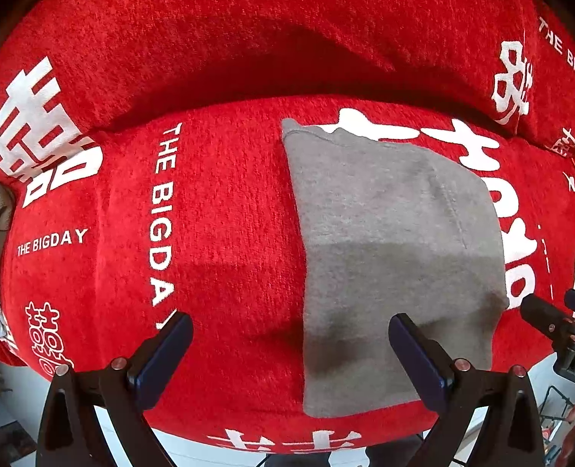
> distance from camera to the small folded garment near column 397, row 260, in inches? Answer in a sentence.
The small folded garment near column 397, row 260 is at a depth of 7.3 inches.
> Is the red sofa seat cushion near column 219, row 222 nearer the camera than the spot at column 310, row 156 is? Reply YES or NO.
NO.
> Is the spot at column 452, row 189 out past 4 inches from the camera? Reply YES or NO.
YES.
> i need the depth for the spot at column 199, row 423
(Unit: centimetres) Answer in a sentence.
The spot at column 199, row 423 sits 21.6 centimetres from the camera.
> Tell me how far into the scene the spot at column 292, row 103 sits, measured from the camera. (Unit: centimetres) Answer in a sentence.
The depth of the spot at column 292, row 103 is 31.3 centimetres.
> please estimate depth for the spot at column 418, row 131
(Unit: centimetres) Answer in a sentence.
The distance between the lens and the spot at column 418, row 131 is 29.6 centimetres.
